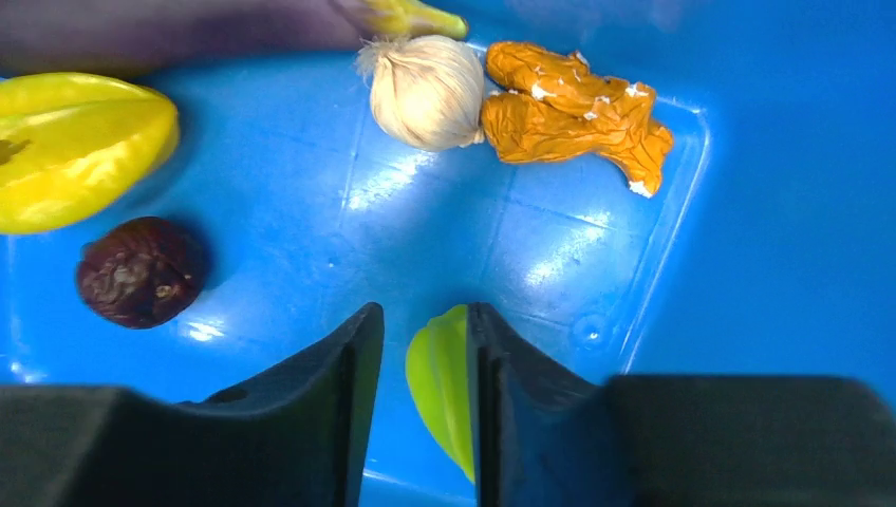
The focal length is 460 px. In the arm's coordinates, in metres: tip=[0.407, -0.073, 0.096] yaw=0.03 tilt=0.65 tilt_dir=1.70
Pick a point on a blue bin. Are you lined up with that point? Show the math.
Blue bin: pixel (729, 275)
Where the gripper would land if lowered vertically: (440, 255)
Offset right in the image: about 0.124 m
Offset up in the image: about 0.000 m
Image right, in the arm's axes = (cos(yaw), sin(yaw)) = (cos(0.03), sin(0.03)) = (1.000, 0.030)
Image up, in the arm's axes = (-sin(yaw), cos(yaw)) = (-0.030, 1.000)
Move = offset right * image right + offset up * image up = 0.124 * (1.000, 0.030) + 0.000 * (-0.030, 1.000) = (0.124, 0.004) m
Goal = tip + move = (0.407, -0.073) + (0.124, 0.004) = (0.531, -0.069) m
Length of the move = sqrt(0.124^2 + 0.004^2) = 0.124 m
Lined up (within 0.02 m)? 0.124 >= 0.02, so no
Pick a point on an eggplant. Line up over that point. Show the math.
Eggplant: pixel (110, 37)
Where the gripper would land if lowered vertically: (440, 255)
Offset right in the image: about -0.120 m
Offset up in the image: about 0.092 m
Image right, in the arm's axes = (cos(yaw), sin(yaw)) = (cos(0.03), sin(0.03)) = (1.000, 0.030)
Image up, in the arm's axes = (-sin(yaw), cos(yaw)) = (-0.030, 1.000)
Move = offset right * image right + offset up * image up = -0.120 * (1.000, 0.030) + 0.092 * (-0.030, 1.000) = (-0.123, 0.088) m
Goal = tip + move = (0.407, -0.073) + (-0.123, 0.088) = (0.284, 0.015) m
Length of the move = sqrt((-0.123)^2 + 0.088^2) = 0.151 m
Lined up before the move (within 0.02 m)? 0.151 >= 0.02, so no
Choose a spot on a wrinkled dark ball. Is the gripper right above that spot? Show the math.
Wrinkled dark ball: pixel (144, 264)
Where the gripper would land if lowered vertically: (440, 255)
Offset right in the image: about -0.123 m
Offset up in the image: about 0.005 m
Image right, in the arm's axes = (cos(yaw), sin(yaw)) = (cos(0.03), sin(0.03)) = (1.000, 0.030)
Image up, in the arm's axes = (-sin(yaw), cos(yaw)) = (-0.030, 1.000)
Move = offset right * image right + offset up * image up = -0.123 * (1.000, 0.030) + 0.005 * (-0.030, 1.000) = (-0.123, 0.001) m
Goal = tip + move = (0.407, -0.073) + (-0.123, 0.001) = (0.284, -0.072) m
Length of the move = sqrt((-0.123)^2 + 0.001^2) = 0.123 m
Lined up (within 0.02 m)? 0.123 >= 0.02, so no
